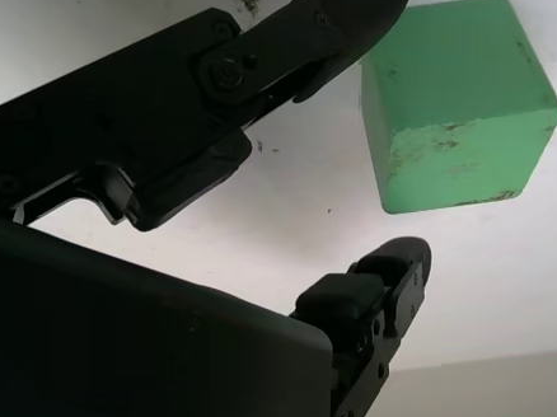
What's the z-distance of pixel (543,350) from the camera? It's roughly 0.63 meters from the lens.
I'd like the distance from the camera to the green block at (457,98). Approximately 0.14 meters.
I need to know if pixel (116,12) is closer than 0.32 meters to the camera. Yes.
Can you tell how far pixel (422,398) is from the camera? 0.66 meters from the camera.
